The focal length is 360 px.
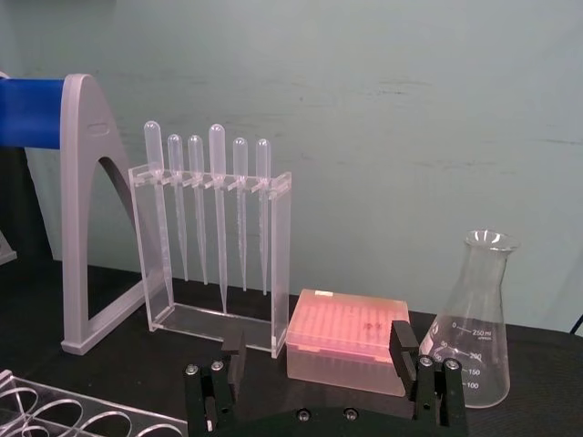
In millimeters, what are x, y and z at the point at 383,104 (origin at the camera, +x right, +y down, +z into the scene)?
(170, -212, 658)

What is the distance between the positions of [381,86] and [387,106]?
3.9cm

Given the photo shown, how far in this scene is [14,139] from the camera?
36.6 cm

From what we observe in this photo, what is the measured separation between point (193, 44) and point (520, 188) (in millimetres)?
678

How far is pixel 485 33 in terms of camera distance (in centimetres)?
58.8

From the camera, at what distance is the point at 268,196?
0.33 meters

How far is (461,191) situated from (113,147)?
597mm

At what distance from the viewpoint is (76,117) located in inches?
13.24

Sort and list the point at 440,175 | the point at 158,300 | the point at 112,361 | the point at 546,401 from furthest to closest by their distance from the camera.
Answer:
the point at 440,175 > the point at 158,300 > the point at 112,361 > the point at 546,401

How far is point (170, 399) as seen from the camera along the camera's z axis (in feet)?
1.05

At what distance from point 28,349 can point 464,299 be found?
440 millimetres

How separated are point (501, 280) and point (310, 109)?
0.49m

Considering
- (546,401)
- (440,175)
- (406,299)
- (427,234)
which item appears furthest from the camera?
(406,299)

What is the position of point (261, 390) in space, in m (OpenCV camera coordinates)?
(-0.026, 0.156, 0.326)

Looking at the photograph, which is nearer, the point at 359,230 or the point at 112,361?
the point at 112,361

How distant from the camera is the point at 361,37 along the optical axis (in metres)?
0.63

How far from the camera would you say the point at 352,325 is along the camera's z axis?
1.117ft

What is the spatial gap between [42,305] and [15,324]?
0.04 m

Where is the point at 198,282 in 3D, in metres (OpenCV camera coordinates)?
(-0.131, 0.090, 0.507)

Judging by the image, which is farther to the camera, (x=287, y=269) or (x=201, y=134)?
(x=201, y=134)

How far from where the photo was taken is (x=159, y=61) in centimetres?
71.9

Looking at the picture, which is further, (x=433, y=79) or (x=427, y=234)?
(x=427, y=234)

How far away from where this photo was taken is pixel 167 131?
77.0cm
